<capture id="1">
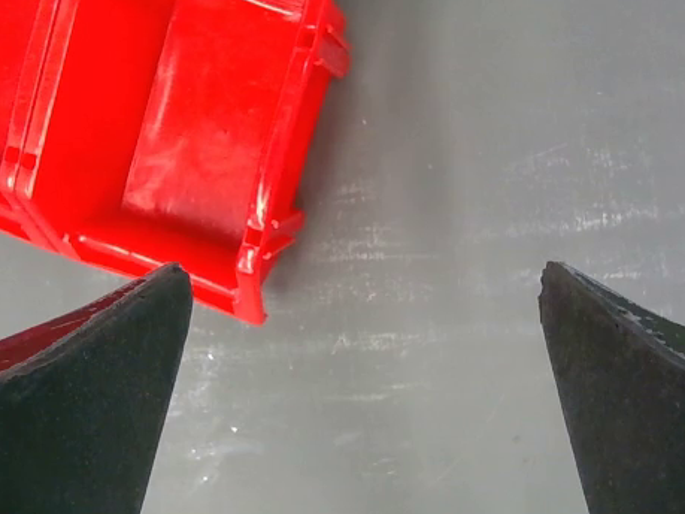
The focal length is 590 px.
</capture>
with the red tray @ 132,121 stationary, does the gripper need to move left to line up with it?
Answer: Yes
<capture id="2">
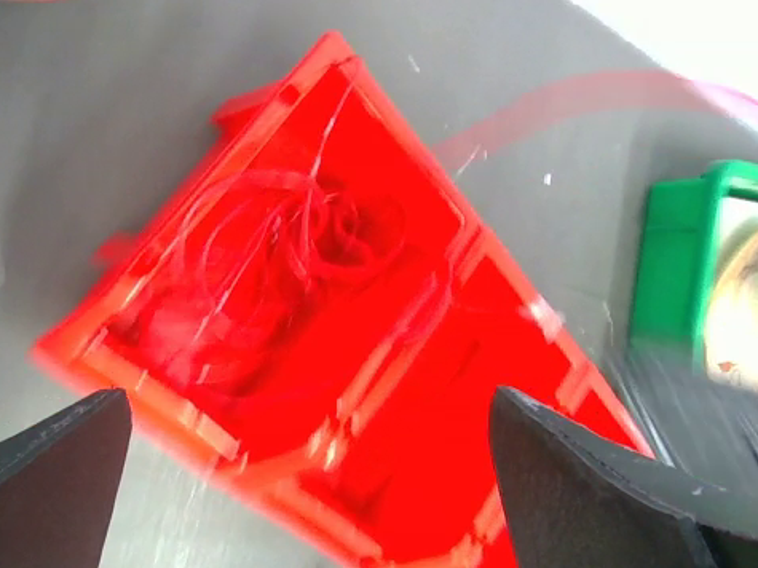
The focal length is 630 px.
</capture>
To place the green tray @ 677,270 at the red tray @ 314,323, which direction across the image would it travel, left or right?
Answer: Left
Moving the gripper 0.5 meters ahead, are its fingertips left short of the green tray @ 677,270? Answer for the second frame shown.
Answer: No
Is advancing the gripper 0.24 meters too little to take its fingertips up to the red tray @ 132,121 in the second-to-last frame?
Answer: No
